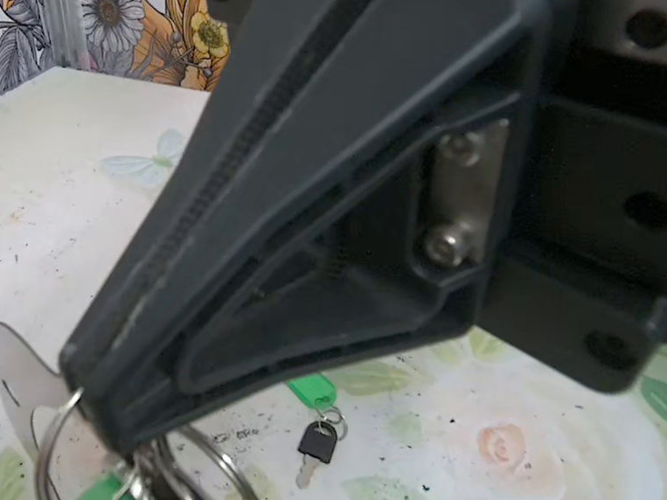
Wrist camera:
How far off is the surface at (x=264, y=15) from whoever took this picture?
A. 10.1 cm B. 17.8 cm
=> A.
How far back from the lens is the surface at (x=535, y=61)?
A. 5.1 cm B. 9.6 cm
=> B.
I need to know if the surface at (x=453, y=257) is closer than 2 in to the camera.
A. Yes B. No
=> B.
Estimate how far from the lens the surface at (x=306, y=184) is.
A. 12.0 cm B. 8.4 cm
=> B.
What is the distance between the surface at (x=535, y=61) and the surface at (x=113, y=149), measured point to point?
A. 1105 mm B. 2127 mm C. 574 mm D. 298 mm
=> C.
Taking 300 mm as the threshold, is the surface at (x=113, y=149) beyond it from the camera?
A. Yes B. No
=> A.
